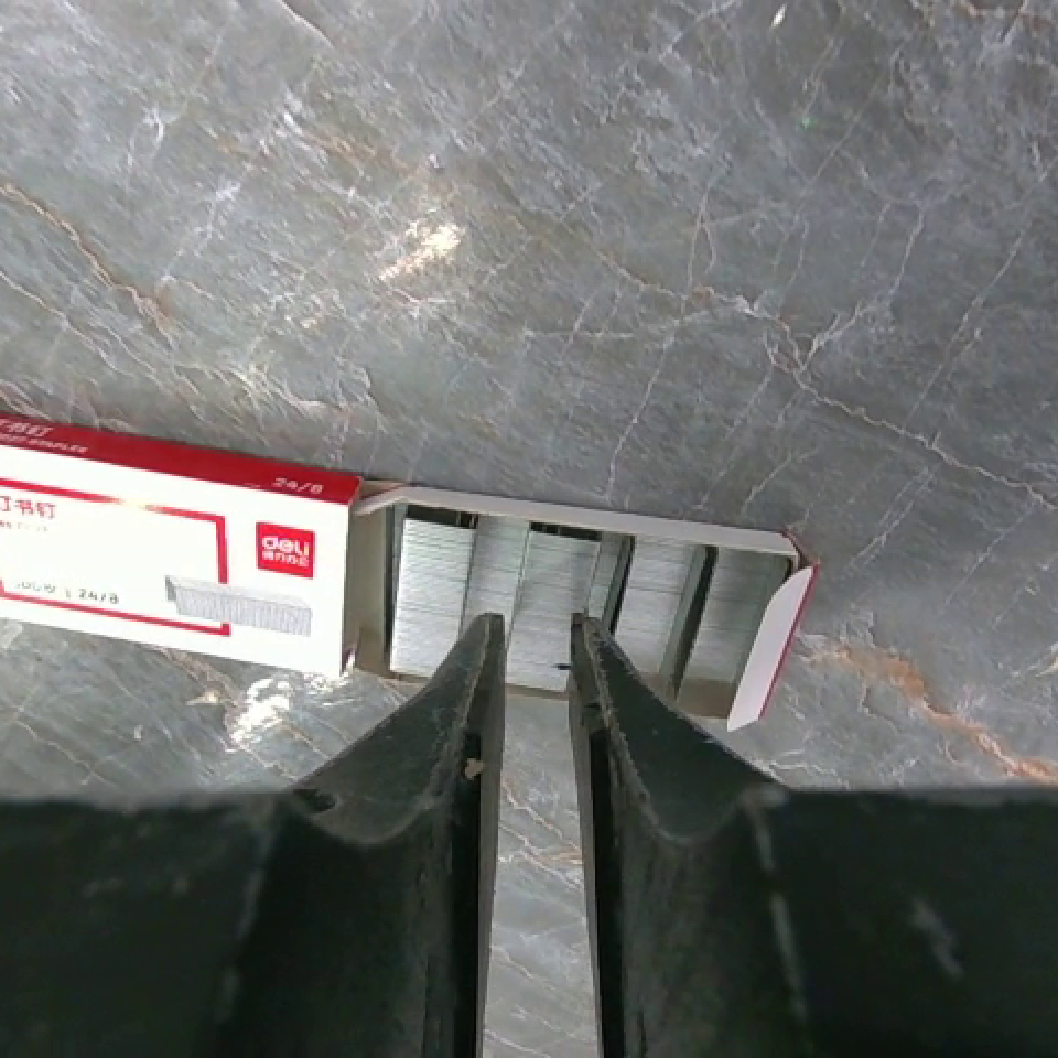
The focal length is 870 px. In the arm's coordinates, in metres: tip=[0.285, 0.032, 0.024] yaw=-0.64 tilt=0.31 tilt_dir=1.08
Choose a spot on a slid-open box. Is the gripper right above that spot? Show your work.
Slid-open box: pixel (89, 530)
Where the gripper would land: (537, 596)
Gap right in the picture ≈ -0.075 m
Gap up in the picture ≈ 0.019 m
Picture right, in the arm's axes = (cos(yaw), sin(yaw)) = (cos(-0.64), sin(-0.64)) = (0.802, -0.597)
Picture up, in the arm's axes = (-sin(yaw), cos(yaw)) = (0.597, 0.802)
Move = gap right · picture right + gap up · picture up = -0.075 · (0.802, -0.597) + 0.019 · (0.597, 0.802) = (-0.049, 0.060) m
Goal = tip + move = (0.285, 0.032) + (-0.049, 0.060) = (0.236, 0.092) m
Length of the move = √((-0.049)² + 0.060²) = 0.077 m
Lined up (within 0.02 m)? 0.077 ≥ 0.02, so no
